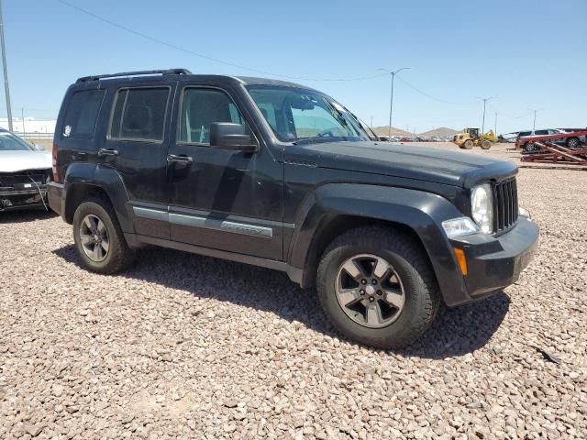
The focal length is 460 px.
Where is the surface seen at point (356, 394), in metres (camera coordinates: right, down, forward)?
(0.38, 1.07, 2.80)

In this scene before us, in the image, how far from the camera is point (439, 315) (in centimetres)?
385

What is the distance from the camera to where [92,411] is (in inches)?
104

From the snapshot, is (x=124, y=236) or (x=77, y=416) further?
(x=124, y=236)

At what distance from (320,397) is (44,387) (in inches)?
67.9

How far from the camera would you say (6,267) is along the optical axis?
207 inches

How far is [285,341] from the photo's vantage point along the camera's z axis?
11.3ft

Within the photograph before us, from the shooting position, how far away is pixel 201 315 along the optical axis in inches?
154

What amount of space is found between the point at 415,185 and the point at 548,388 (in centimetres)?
150

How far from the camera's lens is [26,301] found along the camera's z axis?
14.0 ft

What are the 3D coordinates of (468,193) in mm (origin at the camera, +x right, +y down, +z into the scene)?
(1133, -170, 2980)

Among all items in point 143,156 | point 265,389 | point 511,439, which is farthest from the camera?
point 143,156

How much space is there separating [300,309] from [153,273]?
186 centimetres

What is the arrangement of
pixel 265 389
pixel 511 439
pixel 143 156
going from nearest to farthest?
pixel 511 439 → pixel 265 389 → pixel 143 156

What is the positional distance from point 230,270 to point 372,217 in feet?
7.47

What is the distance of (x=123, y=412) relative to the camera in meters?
2.63

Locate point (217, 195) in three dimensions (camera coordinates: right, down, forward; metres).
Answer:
(-0.64, -0.21, 3.89)

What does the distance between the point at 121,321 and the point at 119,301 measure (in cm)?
46

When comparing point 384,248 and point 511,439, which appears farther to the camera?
point 384,248

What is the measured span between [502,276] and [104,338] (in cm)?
290

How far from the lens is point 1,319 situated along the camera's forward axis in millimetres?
3861

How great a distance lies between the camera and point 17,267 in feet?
17.3

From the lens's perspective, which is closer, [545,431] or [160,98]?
[545,431]
